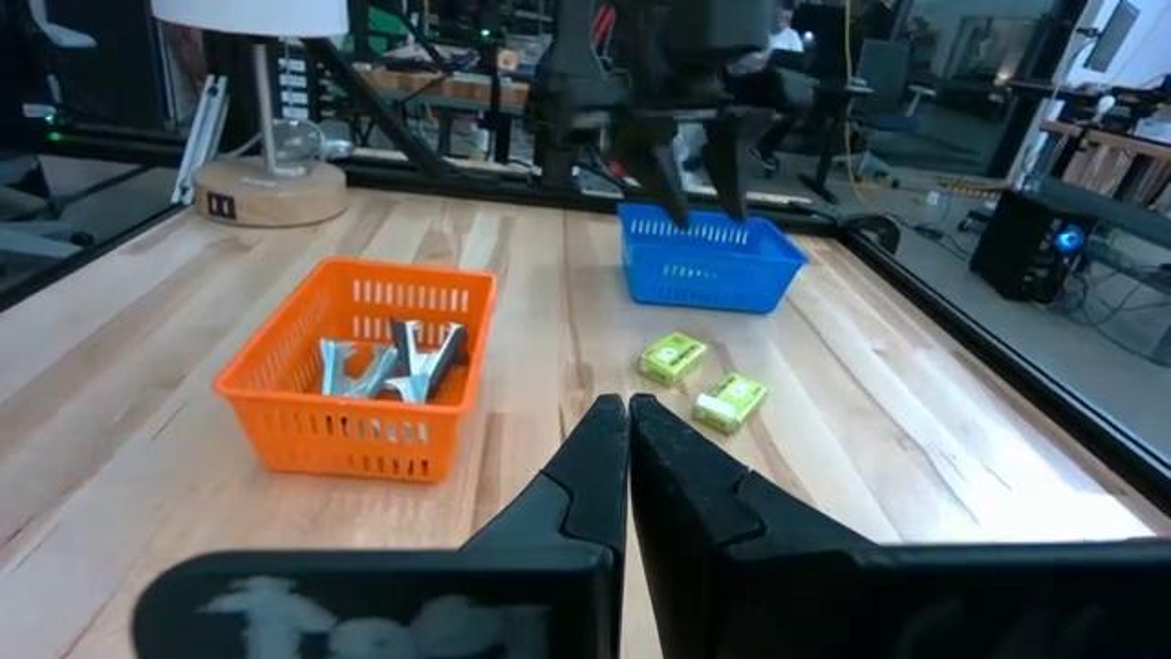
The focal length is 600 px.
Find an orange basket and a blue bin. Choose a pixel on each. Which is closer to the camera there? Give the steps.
Orange basket: pixel (315, 432), depth ≈ 27.9 cm
Blue bin: pixel (725, 264), depth ≈ 48.7 cm
Comparison: 27.9 < 48.7
Closer: orange basket
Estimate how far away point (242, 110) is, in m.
0.646
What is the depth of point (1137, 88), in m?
3.274
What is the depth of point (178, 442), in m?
0.301
